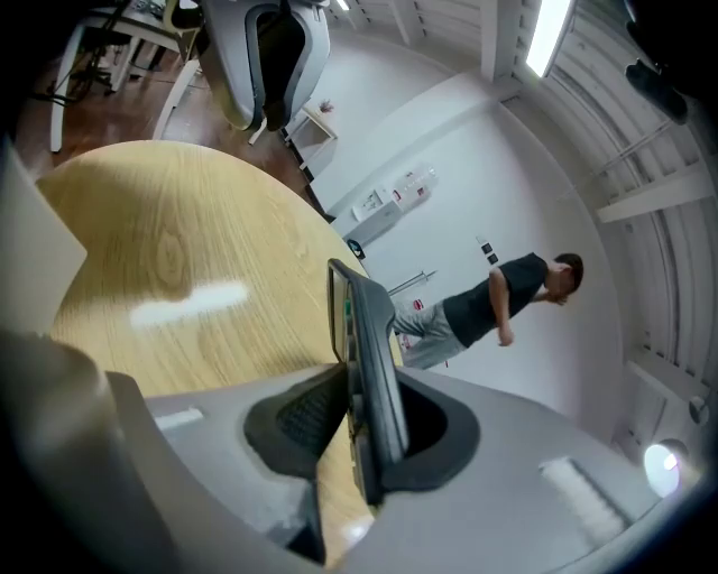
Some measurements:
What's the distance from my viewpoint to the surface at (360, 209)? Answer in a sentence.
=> Looking through the camera, the surface at (360, 209) is about 156 cm away.
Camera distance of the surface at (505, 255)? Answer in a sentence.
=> The distance from the camera to the surface at (505, 255) is 128 cm.
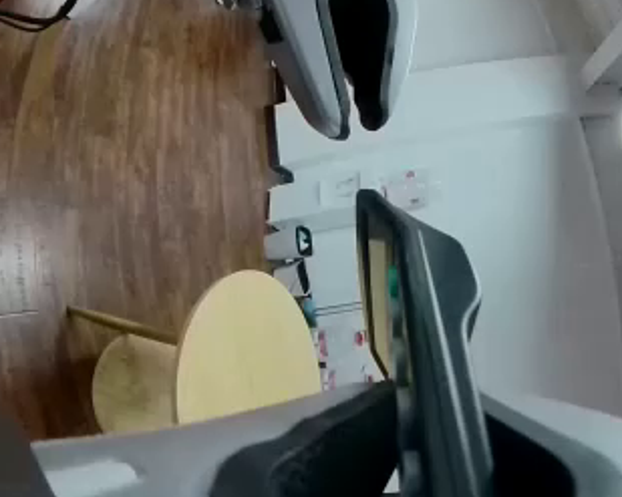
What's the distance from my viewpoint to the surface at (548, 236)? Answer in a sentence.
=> Looking through the camera, the surface at (548, 236) is about 169 cm away.
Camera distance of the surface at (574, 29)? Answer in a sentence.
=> The distance from the camera to the surface at (574, 29) is 148 cm.
